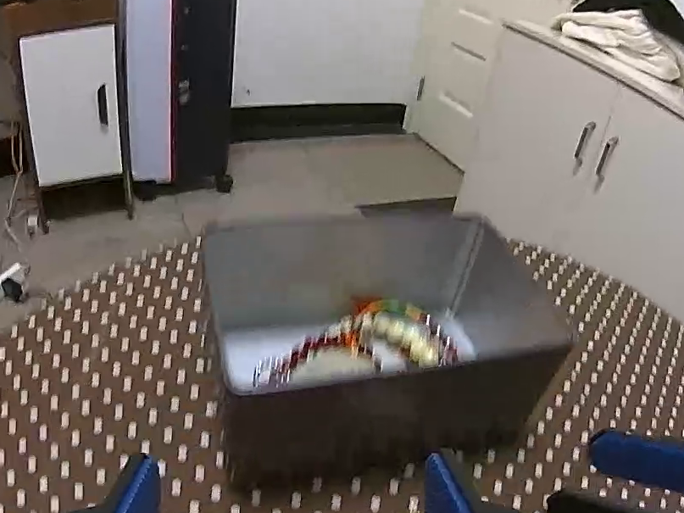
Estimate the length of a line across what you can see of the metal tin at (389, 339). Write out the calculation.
Actual span ~ 11.1 cm
Opposite edges: (370, 216), (409, 462)
Span in pixels = sqrt((409 - 370)**2 + (462 - 216)**2) = 249 px
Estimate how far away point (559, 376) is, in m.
0.264
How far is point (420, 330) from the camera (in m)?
0.258
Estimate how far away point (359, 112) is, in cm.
225.6
